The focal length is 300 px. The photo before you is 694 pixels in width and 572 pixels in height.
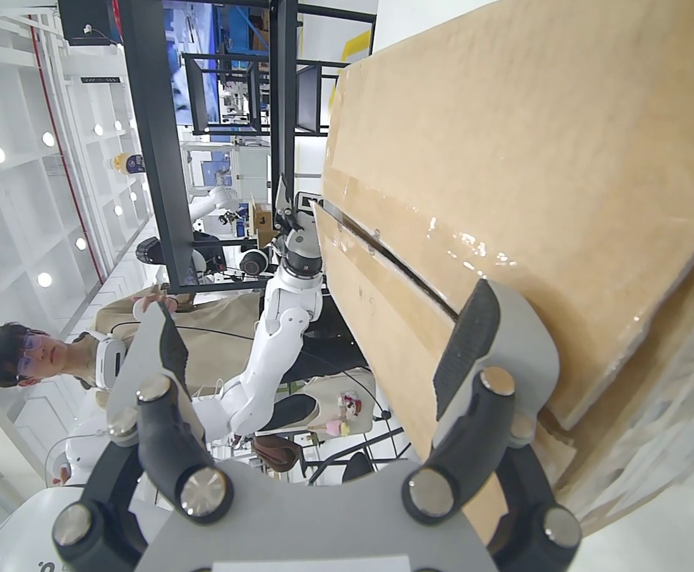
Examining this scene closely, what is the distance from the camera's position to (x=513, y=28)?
4.11 inches

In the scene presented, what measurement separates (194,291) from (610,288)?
2.947ft

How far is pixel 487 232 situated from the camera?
113mm

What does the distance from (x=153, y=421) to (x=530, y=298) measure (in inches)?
4.24

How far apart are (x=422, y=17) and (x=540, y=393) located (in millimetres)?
535

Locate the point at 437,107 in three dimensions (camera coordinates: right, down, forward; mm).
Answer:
(43, -83, 138)

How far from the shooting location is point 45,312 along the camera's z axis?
14.363 feet

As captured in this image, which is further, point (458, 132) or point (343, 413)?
point (343, 413)

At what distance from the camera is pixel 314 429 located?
129.0 cm

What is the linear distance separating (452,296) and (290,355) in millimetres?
471

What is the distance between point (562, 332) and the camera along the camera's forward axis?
0.287ft

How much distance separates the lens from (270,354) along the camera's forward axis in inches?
21.80

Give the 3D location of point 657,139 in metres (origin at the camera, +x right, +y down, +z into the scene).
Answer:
(0.076, -0.035, 0.069)

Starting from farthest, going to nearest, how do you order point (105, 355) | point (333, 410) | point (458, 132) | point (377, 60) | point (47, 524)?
point (333, 410) → point (105, 355) → point (47, 524) → point (377, 60) → point (458, 132)

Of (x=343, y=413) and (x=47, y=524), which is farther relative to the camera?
(x=343, y=413)

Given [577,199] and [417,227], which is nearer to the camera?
[577,199]

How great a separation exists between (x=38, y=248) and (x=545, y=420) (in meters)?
6.435

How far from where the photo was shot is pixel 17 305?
153.35 inches

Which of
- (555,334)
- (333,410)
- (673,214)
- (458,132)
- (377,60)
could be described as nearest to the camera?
(673,214)

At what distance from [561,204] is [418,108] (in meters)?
0.097

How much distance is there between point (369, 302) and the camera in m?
0.254

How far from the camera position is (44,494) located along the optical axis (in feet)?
1.340

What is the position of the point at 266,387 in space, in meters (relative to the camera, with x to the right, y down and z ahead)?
(-0.150, 0.195, 0.579)
